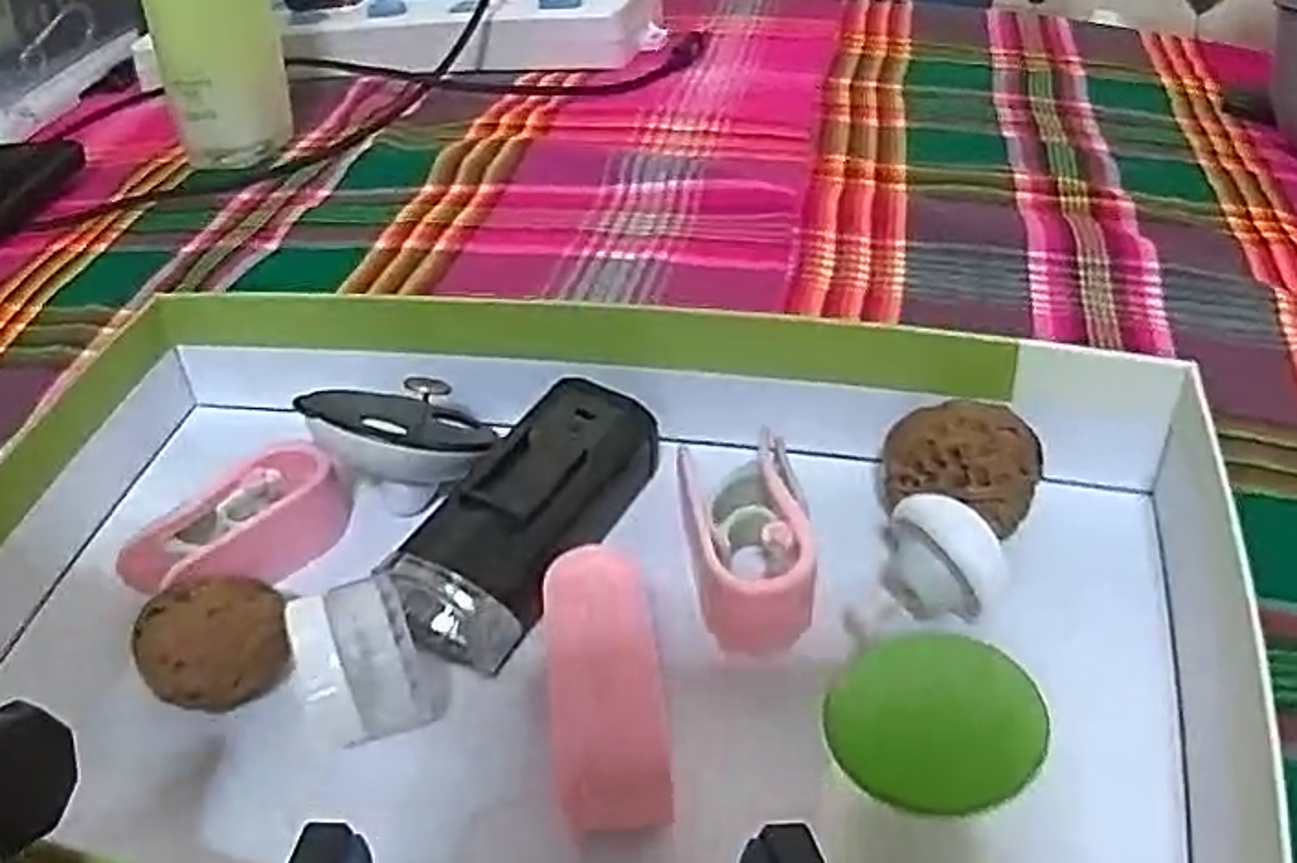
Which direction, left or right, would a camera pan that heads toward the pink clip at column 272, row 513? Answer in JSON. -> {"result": "left"}
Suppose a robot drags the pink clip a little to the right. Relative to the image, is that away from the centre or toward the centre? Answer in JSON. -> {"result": "toward the centre"}
